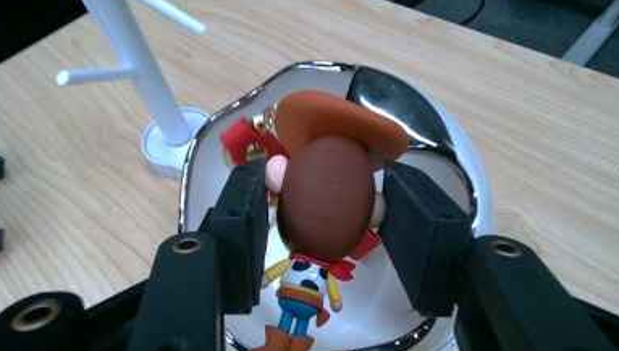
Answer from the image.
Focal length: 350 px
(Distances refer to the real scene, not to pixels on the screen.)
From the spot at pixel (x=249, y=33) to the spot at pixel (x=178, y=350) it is 354 millimeters.
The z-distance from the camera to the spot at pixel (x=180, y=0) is 403 millimeters.
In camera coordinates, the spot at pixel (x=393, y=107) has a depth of 122 millimeters.
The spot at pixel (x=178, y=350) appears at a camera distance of 47 millimeters.
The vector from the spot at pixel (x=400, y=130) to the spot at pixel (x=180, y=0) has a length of 408 millimeters.
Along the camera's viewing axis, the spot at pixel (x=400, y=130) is 88 millimeters out.
